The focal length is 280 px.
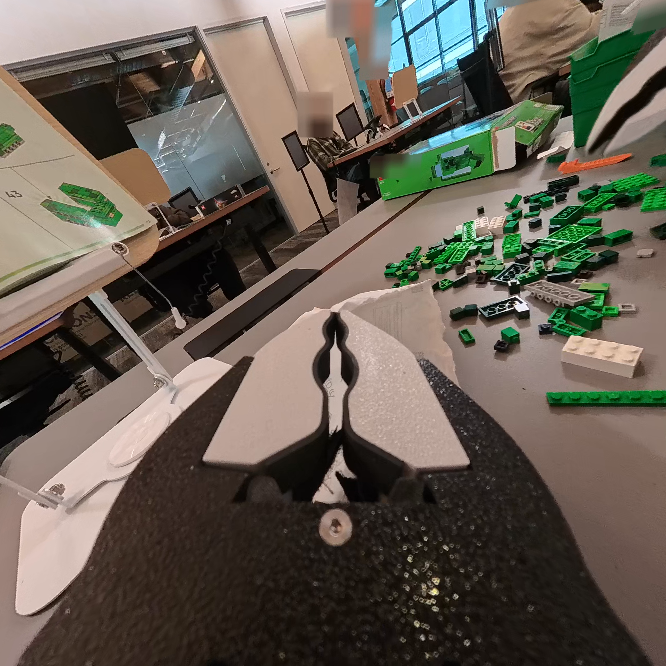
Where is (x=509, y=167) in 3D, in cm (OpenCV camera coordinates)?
(31.7, -29.7, 50.2)

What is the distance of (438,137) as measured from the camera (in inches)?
26.59

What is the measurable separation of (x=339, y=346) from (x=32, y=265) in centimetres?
24.3

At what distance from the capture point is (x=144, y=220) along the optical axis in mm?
298

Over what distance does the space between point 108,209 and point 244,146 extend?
4204 millimetres

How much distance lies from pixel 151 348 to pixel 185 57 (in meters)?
3.225

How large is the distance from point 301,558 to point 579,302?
0.243 metres

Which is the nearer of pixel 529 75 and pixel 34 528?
pixel 34 528

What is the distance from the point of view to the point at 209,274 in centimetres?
158.3

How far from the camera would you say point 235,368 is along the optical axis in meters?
0.091

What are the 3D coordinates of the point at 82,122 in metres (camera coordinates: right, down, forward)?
(-0.976, -0.817, 1.087)

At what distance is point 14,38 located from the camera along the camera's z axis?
2.314 metres

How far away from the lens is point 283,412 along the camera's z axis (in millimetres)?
76

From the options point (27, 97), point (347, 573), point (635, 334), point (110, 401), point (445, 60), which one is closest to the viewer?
point (347, 573)

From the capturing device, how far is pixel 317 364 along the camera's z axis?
9.4 centimetres

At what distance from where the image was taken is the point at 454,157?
558mm

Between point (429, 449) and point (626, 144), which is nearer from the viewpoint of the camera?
point (429, 449)

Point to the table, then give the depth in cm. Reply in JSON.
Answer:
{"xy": [590, 479], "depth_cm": 12.9}

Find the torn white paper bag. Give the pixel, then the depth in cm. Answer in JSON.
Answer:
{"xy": [403, 313], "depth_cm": 17.3}
